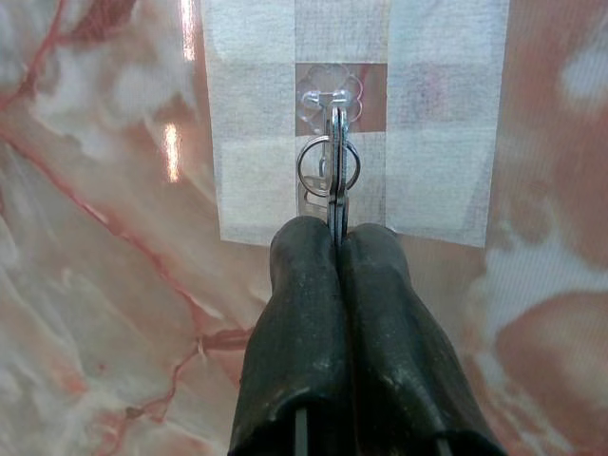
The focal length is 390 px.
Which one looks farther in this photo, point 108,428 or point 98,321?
point 108,428

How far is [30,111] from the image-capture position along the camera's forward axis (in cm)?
16.6

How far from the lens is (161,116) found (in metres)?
0.148

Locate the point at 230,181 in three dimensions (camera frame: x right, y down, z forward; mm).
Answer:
(-30, -19, 149)

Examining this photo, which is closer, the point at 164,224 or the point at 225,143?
the point at 225,143

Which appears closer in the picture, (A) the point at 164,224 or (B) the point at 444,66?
(B) the point at 444,66

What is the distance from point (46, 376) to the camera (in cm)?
23.2

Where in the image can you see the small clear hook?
(330, 95)

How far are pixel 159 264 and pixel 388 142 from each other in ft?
0.377

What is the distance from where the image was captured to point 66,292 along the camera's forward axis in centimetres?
20.0

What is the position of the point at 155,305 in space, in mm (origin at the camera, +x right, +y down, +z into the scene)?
(-73, 36, 185)

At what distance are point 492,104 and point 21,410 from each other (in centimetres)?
32.1

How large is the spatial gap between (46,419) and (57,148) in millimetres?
187

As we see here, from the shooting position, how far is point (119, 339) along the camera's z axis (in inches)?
7.91

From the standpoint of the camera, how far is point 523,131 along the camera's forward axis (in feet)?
0.380

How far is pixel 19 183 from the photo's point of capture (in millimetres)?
183

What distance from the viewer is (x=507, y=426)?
0.153 m

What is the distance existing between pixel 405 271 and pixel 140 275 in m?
0.139
